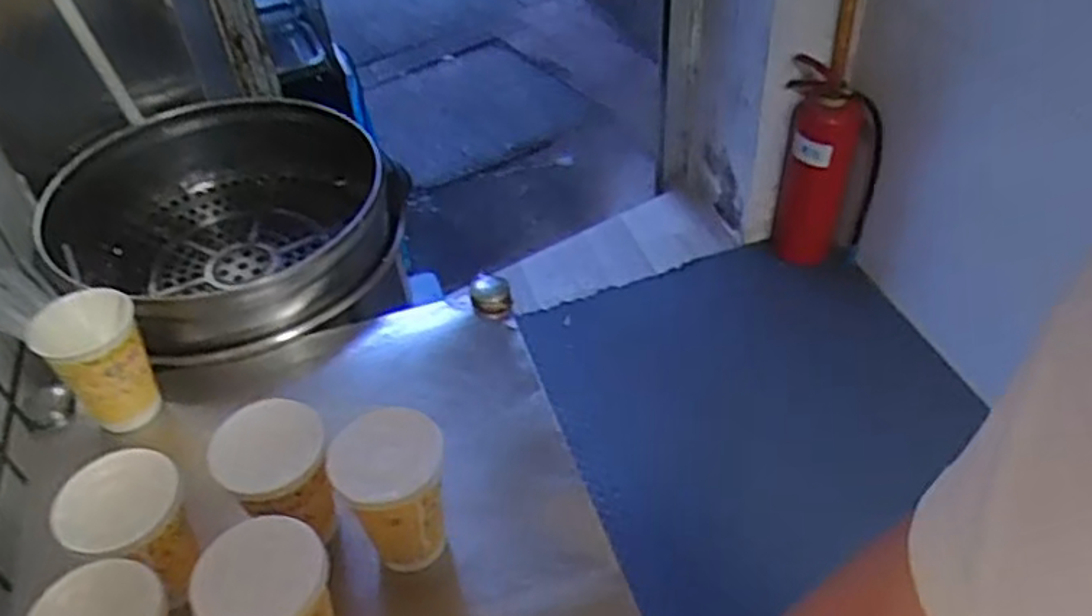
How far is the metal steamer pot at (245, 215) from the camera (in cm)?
90.5
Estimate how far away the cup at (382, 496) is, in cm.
59.7
